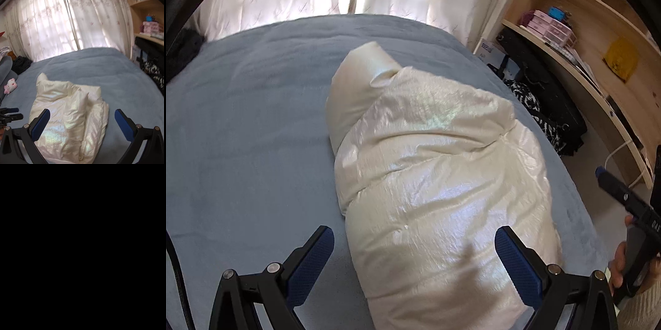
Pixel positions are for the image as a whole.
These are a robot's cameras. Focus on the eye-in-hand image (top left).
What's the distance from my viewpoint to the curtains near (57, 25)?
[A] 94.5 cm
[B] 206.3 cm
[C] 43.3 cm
A
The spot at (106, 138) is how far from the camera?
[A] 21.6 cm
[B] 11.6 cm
A
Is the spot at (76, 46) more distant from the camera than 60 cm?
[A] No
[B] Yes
B
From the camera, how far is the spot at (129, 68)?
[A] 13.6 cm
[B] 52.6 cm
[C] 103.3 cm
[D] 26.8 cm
B
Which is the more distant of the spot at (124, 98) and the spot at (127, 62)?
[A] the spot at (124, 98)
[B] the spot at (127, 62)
B
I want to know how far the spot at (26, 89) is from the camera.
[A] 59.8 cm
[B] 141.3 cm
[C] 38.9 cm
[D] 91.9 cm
A
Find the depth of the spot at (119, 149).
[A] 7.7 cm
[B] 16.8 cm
B
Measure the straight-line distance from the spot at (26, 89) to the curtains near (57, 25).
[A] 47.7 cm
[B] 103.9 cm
B
